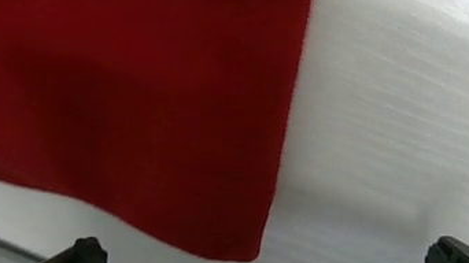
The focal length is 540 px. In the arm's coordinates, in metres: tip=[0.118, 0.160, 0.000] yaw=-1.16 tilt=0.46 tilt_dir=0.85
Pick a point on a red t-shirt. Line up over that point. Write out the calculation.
Red t-shirt: at (74, 10)
Where the gripper would land: (274, 225)
Error right in the image ≈ -0.051 m
Error up in the image ≈ 0.063 m
Image right, in the arm's axes = (cos(yaw), sin(yaw)) = (cos(-1.16), sin(-1.16)) = (0.399, -0.917)
Image up, in the arm's axes = (-sin(yaw), cos(yaw)) = (0.917, 0.399)
Move = error right * image right + error up * image up = -0.051 * (0.399, -0.917) + 0.063 * (0.917, 0.399) = (0.037, 0.072) m
New position = tip + move = (0.118, 0.160) + (0.037, 0.072) = (0.155, 0.232) m
Length of the move = sqrt(0.037^2 + 0.072^2) = 0.081 m
Already lined up (within 0.02 m)? 0.081 >= 0.02, so no
